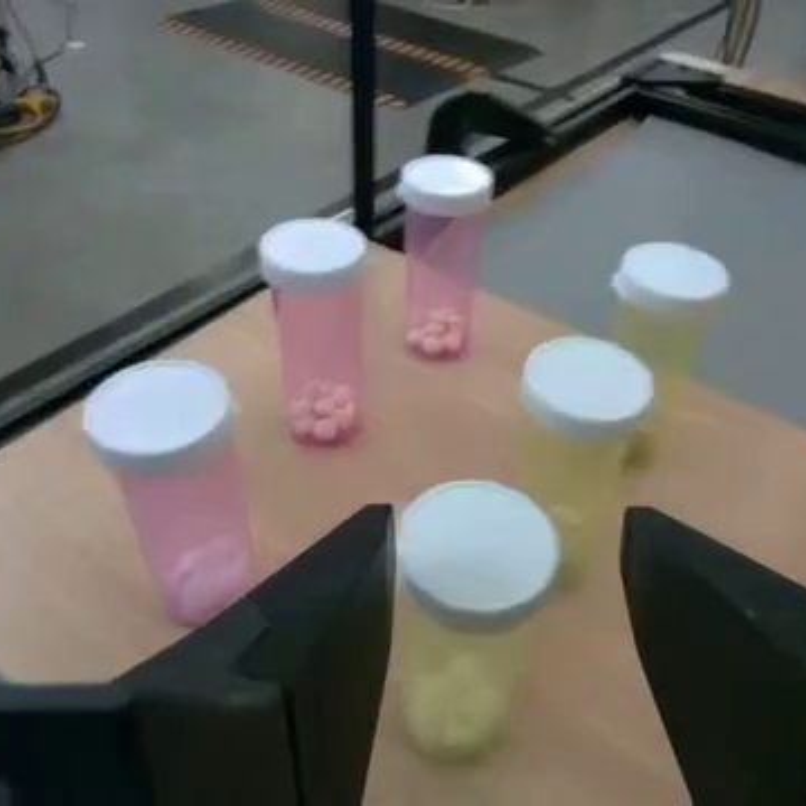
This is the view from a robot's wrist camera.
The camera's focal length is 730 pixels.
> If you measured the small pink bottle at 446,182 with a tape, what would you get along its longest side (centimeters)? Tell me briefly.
Judging from the image, the small pink bottle at 446,182 is about 5.6 cm long.
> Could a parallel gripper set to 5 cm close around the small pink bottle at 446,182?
Yes
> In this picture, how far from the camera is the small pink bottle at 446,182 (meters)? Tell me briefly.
The distance from the camera to the small pink bottle at 446,182 is 0.196 m.
